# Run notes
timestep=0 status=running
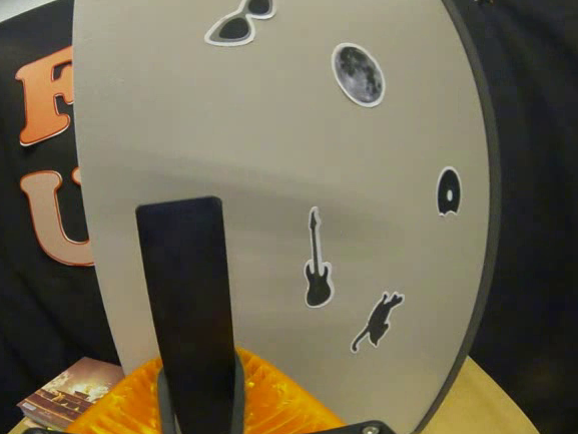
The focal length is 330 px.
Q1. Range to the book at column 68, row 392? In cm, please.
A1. That's 44.8 cm.

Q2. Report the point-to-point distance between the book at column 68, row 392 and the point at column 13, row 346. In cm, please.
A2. About 45.7 cm.

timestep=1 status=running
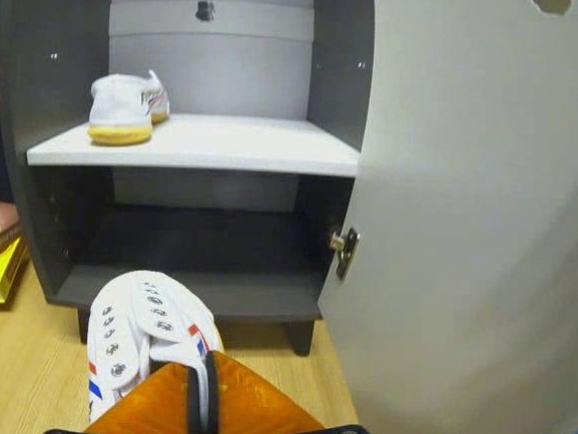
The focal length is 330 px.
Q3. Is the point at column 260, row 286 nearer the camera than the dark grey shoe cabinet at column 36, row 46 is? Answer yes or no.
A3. no

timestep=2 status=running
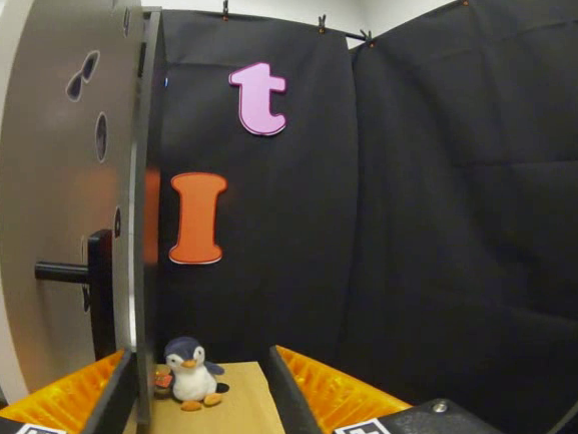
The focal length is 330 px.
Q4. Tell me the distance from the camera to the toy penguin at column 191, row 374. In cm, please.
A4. It's 63.9 cm away.

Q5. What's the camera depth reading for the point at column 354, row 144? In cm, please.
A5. The depth is 108.7 cm.

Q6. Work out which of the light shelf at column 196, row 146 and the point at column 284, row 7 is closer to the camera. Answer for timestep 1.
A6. It looks like the light shelf at column 196, row 146 is nearer.

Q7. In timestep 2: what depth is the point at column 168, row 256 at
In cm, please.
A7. Its depth is about 88.1 cm.

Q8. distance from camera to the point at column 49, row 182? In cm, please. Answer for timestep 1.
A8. The camera is 32.9 cm from the point at column 49, row 182.

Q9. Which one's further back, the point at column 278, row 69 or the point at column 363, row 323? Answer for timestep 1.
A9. Looks like the point at column 278, row 69.

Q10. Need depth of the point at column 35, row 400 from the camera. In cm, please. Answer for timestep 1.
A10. It's about 28.2 cm away.

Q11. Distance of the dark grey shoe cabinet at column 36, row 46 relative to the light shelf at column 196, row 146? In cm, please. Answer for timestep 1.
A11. Around 23.8 cm, point to point.

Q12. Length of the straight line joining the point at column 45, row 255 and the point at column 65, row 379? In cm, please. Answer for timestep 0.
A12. About 45.5 cm.

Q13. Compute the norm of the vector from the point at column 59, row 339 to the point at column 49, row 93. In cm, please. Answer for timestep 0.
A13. I get 87.4 cm.

